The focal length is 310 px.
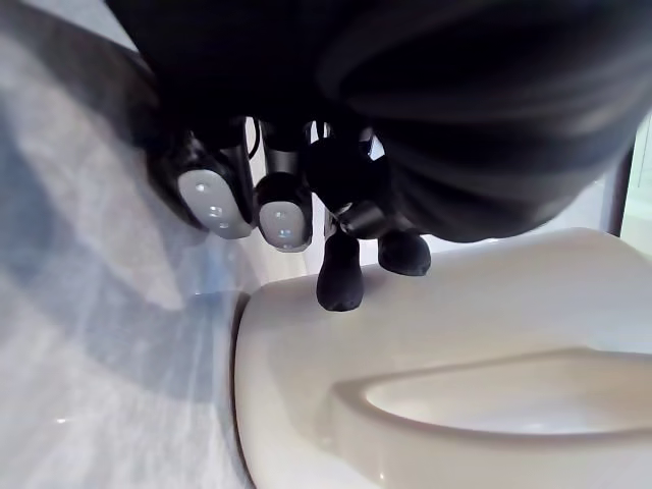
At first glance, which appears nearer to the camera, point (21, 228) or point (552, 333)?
point (21, 228)

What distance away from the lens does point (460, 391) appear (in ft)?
0.32

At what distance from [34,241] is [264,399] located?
9.2 centimetres

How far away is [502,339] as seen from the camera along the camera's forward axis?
10.2 cm

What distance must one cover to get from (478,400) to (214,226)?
10.1 cm

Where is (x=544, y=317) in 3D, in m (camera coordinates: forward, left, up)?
(0.103, -0.069, -0.020)

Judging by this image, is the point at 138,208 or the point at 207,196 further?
the point at 207,196

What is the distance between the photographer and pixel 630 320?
3.88 inches

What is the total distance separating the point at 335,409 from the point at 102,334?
0.08 m

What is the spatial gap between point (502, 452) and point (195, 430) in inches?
3.46

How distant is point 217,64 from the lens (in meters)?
0.06

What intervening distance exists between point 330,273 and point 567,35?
0.09 m

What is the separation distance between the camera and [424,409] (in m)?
0.10

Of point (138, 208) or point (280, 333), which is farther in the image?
point (280, 333)

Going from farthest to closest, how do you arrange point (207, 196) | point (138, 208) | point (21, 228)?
1. point (207, 196)
2. point (138, 208)
3. point (21, 228)

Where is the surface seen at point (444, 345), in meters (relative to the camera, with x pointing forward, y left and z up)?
(0.105, -0.037, -0.030)

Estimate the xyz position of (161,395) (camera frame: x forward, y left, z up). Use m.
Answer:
(0.066, 0.037, -0.030)

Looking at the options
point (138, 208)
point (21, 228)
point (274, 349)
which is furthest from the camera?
point (274, 349)

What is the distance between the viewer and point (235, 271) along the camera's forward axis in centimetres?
12.9

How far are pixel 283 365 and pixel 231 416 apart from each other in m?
0.03

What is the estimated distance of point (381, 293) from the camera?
0.12 m

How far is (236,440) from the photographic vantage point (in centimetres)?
11.5

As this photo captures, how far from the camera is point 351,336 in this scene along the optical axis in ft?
0.38
